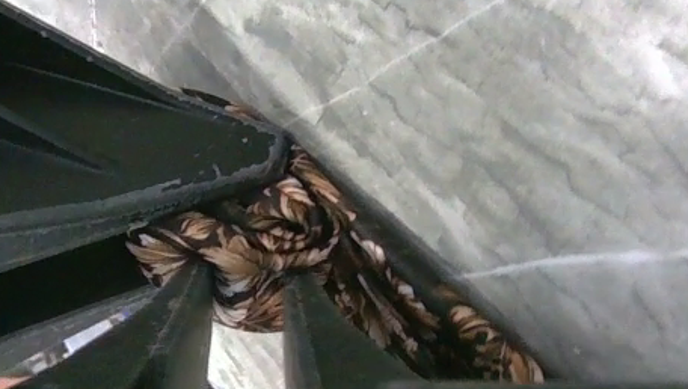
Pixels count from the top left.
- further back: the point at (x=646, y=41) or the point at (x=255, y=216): the point at (x=255, y=216)
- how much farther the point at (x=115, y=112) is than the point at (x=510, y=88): 45 millimetres
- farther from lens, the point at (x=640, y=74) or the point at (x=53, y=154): the point at (x=53, y=154)
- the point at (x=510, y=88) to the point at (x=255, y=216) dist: 60 millimetres
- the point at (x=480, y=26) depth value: 95 millimetres
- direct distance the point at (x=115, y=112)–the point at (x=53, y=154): 17 millimetres
